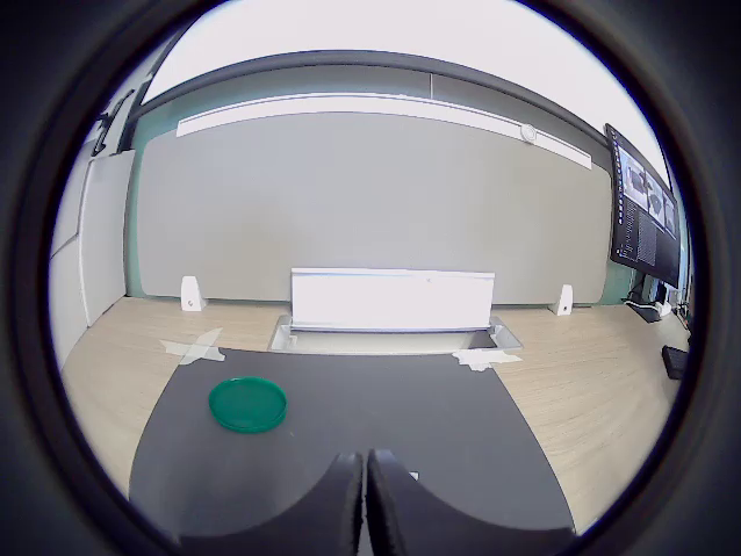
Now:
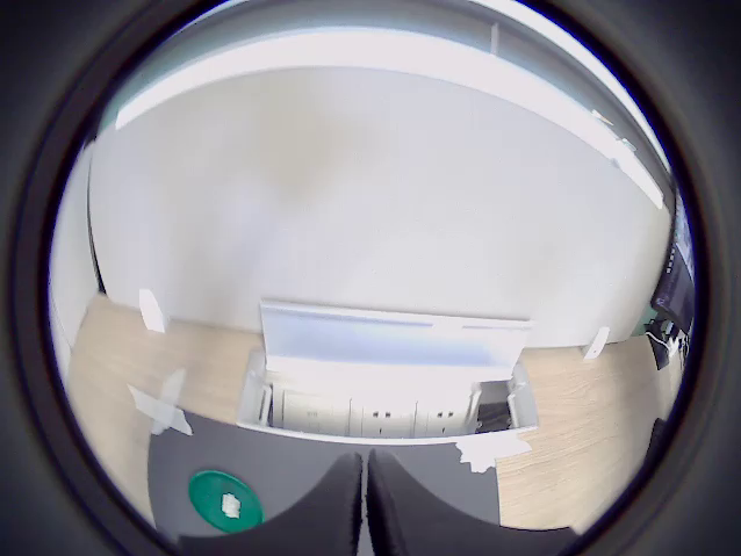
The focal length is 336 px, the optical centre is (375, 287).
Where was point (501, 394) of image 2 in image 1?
[484, 339]
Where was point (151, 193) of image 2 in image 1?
[212, 186]
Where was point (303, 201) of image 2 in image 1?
[325, 189]
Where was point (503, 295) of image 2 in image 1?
[463, 250]
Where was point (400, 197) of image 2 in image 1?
[382, 183]
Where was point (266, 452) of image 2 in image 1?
[294, 364]
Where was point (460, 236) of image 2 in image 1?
[422, 206]
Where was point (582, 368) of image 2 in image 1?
[556, 320]
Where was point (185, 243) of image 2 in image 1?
[236, 225]
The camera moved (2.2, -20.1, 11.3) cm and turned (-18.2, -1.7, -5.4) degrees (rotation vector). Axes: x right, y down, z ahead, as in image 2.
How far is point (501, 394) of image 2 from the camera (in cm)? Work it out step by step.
Match in image 1: (484, 339)
Lens distortion: too large to triangulate
Estimated depth ≈ 37.5 cm
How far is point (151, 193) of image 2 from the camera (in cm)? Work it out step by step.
Match in image 1: (212, 186)
Lens distortion: too large to triangulate
Estimated depth ≈ 24.1 cm
